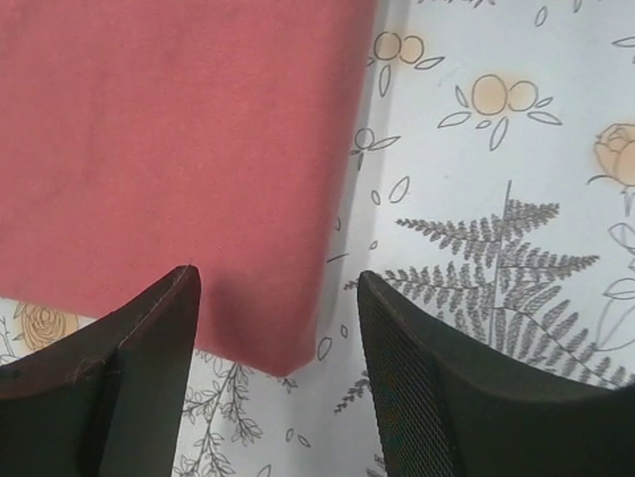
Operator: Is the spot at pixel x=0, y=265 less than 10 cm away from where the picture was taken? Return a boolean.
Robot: false
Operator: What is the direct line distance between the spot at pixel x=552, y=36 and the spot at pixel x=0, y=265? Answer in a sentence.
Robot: The actual distance between the spot at pixel x=552, y=36 and the spot at pixel x=0, y=265 is close to 21.0 cm.
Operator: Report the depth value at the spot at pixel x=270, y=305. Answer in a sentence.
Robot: The spot at pixel x=270, y=305 is at a depth of 16.3 cm.
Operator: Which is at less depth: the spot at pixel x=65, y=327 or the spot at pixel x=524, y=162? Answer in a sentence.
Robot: Of the spot at pixel x=65, y=327 and the spot at pixel x=524, y=162, the lower depth value goes to the spot at pixel x=524, y=162.
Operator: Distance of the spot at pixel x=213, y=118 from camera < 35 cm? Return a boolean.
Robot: true
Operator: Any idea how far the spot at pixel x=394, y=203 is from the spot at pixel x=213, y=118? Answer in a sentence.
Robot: The straight-line distance between the spot at pixel x=394, y=203 and the spot at pixel x=213, y=118 is 6.6 cm.
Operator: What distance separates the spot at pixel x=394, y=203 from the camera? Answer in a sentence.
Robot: In camera coordinates, the spot at pixel x=394, y=203 has a depth of 17.4 cm.
